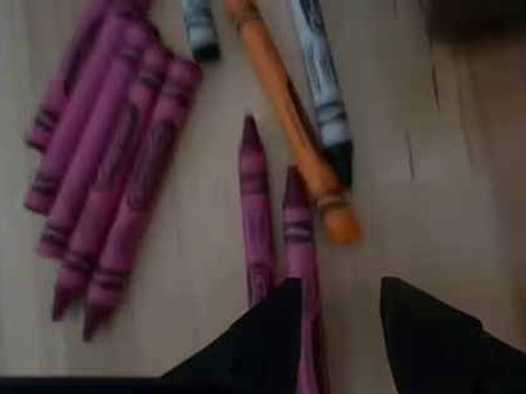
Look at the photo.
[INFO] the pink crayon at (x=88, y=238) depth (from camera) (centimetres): 12
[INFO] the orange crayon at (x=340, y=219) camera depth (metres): 0.11
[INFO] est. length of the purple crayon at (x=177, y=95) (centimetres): 9
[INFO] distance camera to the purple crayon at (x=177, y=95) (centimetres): 12
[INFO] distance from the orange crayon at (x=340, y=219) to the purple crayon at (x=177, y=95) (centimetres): 6
